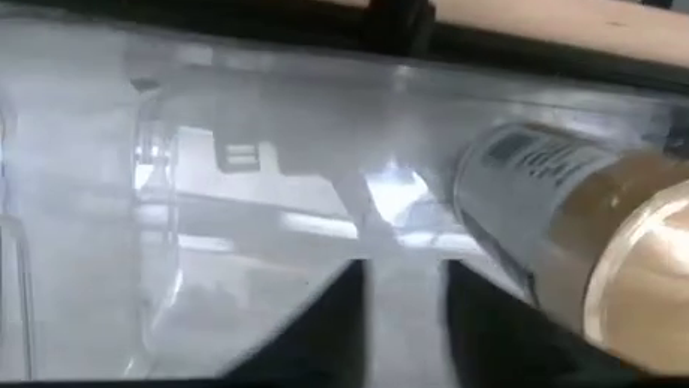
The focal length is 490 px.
Prompt: Given the surface at [399, 366] and the surface at [107, 74], return the one closer to the camera. Answer in a sentence.
Response: Pretty sure it's the surface at [107, 74].

Prompt: How much distance separates the camera from the surface at [301, 228]? Tell me briefly.
Response: 0.223m from the camera.

Prompt: Is it the surface at [538, 361] or the surface at [84, 375] that's closer to the camera? Answer in a sentence.
Response: The surface at [538, 361] is nearer the lens.

Prompt: How far is the surface at [273, 119] away from the surface at [84, 375]? Tell me briefly.
Response: Best guess: 0.152m.

Prompt: Depth of the surface at [107, 11] from the viewer? Tell me briefly.
Response: Approximately 0.196m.

Prompt: distance from camera to the surface at [273, 119]? Answer in a sentence.
Response: Its depth is about 0.211m.

Prompt: The surface at [399, 366] from the surface at [107, 74], distance? Tell me briefly.
Response: Estimated: 0.189m.

